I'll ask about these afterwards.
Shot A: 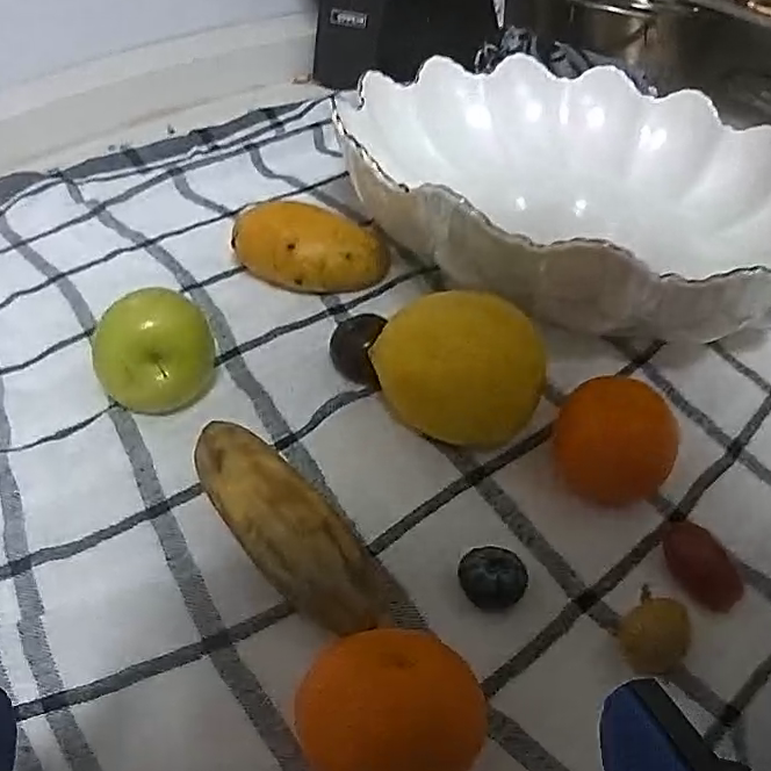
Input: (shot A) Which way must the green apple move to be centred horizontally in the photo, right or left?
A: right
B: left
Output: A: right
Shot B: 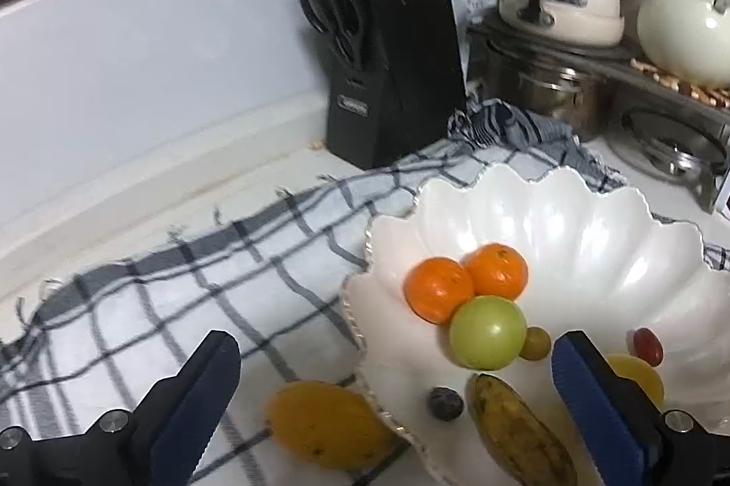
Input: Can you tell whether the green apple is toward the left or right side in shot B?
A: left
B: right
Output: B: right
